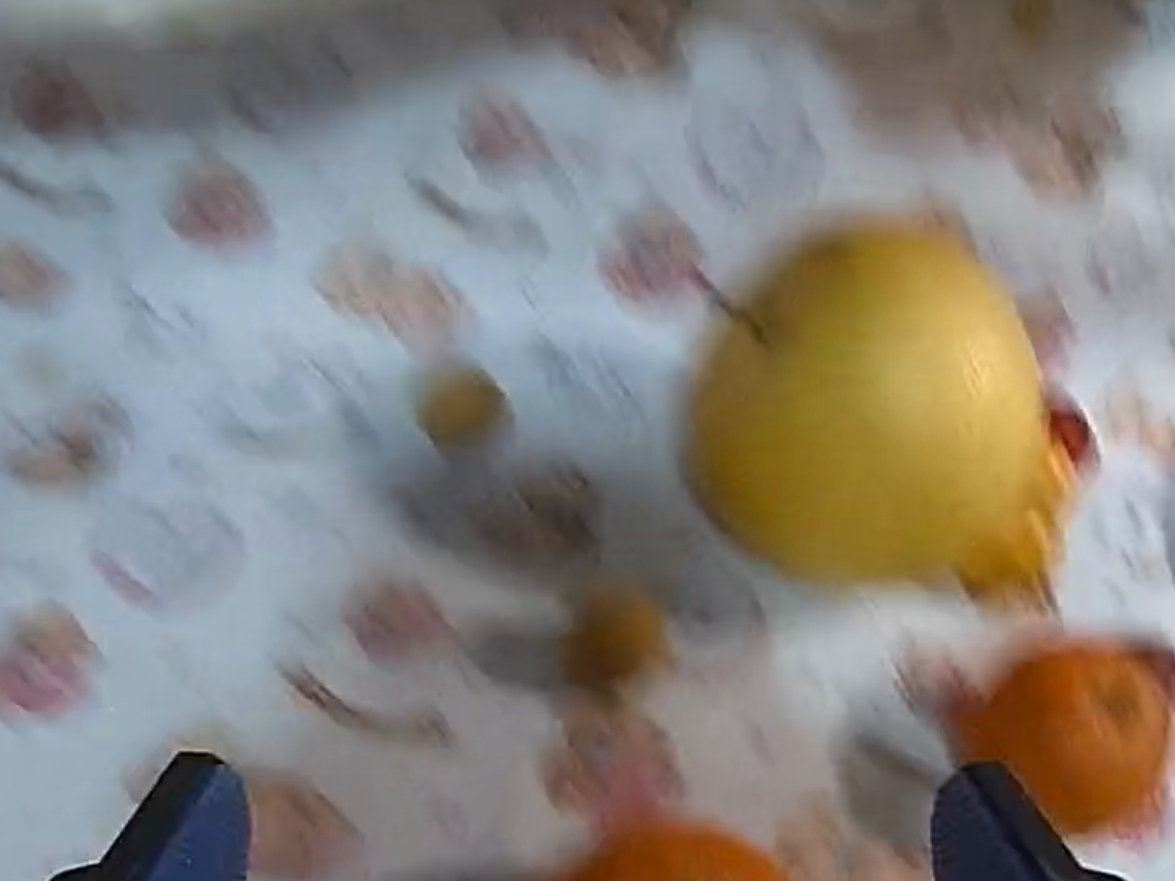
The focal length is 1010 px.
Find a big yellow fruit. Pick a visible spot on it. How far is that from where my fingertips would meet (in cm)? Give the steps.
Where the fingertips would meet: pixel (580, 756), depth ≈ 13.1 cm
Big yellow fruit: pixel (866, 401), depth ≈ 19.9 cm
Forward = object depth - fingertip depth = 19.9 - 13.1 = 6.8 cm
Right of the fingertips ≈ 5.8 cm
Down from the fingertips ≈ -5.3 cm
Total distance = √(forward² + right² + down²) = √(6.8² + 5.8² + (-5.3)²) = 10.4 cm
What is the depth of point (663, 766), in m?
0.211
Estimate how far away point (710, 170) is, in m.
0.276
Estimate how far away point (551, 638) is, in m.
0.231
